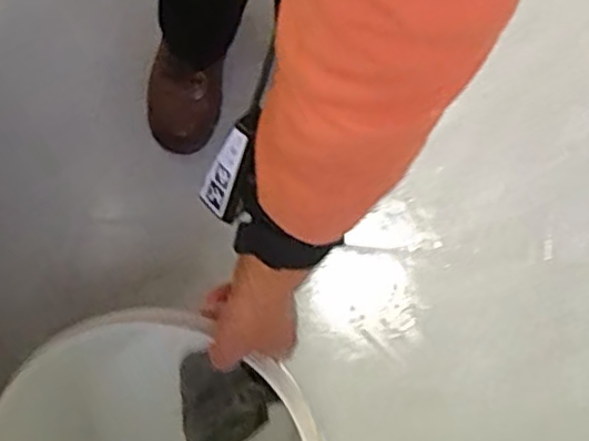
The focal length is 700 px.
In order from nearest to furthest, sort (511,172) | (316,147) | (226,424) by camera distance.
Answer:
(316,147) < (226,424) < (511,172)

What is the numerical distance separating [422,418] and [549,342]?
0.188 m

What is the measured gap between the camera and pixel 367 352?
874mm

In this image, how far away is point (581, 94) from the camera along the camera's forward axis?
97.5cm

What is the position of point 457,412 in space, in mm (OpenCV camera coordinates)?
(207, 244, 878)

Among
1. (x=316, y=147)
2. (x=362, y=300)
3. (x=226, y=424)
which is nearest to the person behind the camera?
(x=316, y=147)

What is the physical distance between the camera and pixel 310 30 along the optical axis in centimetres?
27.6

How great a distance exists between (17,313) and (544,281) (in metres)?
0.683

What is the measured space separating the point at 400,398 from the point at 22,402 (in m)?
0.451

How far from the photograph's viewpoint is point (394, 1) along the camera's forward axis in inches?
8.97

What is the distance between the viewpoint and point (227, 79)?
96.5cm

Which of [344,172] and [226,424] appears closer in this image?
[344,172]

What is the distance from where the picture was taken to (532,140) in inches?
37.56

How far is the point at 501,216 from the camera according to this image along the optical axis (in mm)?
927

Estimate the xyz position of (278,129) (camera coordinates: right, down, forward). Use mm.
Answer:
(-7, -43, 337)

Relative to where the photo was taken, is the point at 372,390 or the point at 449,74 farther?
the point at 372,390

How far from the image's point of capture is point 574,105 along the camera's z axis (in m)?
0.968

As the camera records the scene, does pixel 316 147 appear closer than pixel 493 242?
Yes

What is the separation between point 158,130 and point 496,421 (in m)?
0.584

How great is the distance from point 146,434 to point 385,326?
31.9 centimetres

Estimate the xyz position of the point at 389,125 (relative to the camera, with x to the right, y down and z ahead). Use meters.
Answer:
(0.039, -0.038, 0.291)

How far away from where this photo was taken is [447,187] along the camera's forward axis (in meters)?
0.929

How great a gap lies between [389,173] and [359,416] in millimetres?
603
